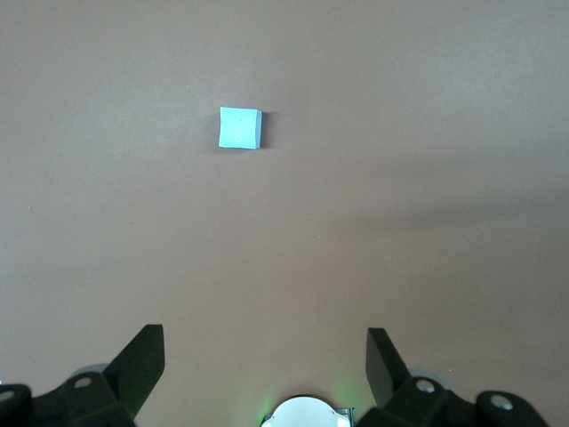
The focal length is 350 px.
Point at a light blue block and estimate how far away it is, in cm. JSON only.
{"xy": [240, 132], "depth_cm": 54.0}
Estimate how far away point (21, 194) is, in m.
0.636
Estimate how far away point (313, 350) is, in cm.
68.7
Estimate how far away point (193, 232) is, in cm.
64.0
